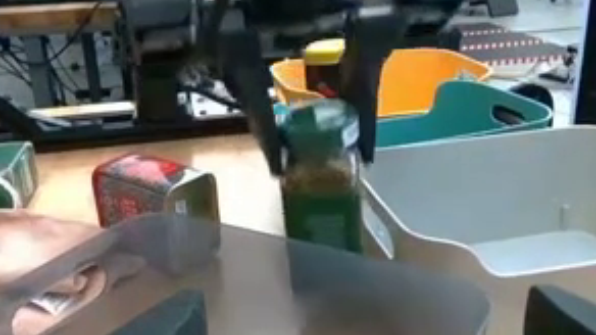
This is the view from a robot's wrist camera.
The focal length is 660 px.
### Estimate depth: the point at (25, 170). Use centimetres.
I'd estimate 62.3 cm.

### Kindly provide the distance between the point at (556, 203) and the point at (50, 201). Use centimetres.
The distance is about 44.8 cm.

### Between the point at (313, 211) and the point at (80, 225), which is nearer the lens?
The point at (313, 211).

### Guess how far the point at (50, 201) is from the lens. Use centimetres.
Somewhere near 62.5 cm.

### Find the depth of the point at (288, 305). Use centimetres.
I'd estimate 33.4 cm.

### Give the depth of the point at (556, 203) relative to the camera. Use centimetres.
Approximately 48.6 cm.

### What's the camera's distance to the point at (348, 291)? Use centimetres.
Looks like 31.1 cm.

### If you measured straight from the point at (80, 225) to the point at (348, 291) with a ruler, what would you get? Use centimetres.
Best guess: 22.3 cm.

